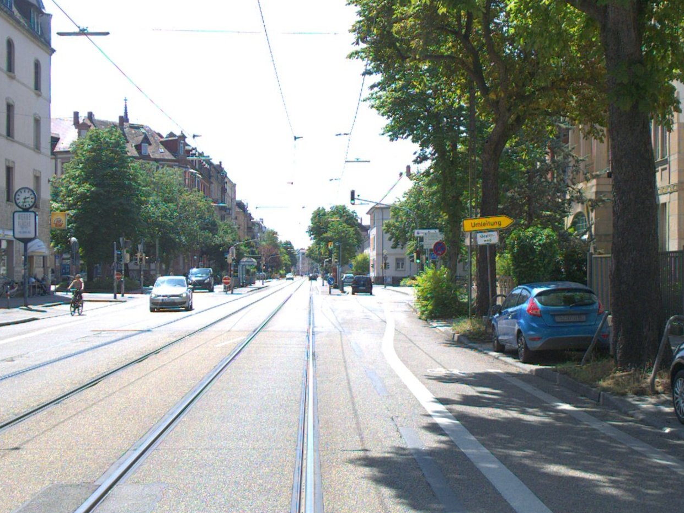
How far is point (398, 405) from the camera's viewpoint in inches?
408

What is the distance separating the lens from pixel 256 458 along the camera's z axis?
7238 mm

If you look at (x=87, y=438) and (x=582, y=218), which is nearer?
(x=87, y=438)

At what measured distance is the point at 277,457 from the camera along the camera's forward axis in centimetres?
728

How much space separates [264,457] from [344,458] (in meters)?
0.66

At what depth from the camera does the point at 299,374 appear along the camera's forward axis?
13447 millimetres

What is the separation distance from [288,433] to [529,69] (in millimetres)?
15254

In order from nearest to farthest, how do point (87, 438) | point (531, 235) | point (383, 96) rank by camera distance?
point (87, 438), point (383, 96), point (531, 235)

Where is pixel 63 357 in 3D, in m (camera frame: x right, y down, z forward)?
(-5.01, 1.73, 15.91)

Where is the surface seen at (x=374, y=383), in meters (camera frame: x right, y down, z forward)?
(0.46, 1.69, 12.49)

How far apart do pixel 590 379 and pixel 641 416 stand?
218 cm

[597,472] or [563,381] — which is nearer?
[597,472]

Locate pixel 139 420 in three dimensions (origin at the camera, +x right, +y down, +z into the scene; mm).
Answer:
(-2089, 1611, 9127)

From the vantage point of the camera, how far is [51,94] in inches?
2293

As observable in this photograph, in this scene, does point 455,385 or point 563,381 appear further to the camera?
point 563,381

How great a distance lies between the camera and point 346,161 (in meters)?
58.6

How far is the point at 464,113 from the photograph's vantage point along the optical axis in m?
31.6

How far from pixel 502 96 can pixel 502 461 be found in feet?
56.2

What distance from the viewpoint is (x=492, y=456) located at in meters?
7.56

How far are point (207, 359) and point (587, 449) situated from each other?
338 inches

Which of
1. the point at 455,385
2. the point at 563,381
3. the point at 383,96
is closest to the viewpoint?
the point at 455,385

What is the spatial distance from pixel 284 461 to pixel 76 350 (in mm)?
11364

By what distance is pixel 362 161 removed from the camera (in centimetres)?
5861
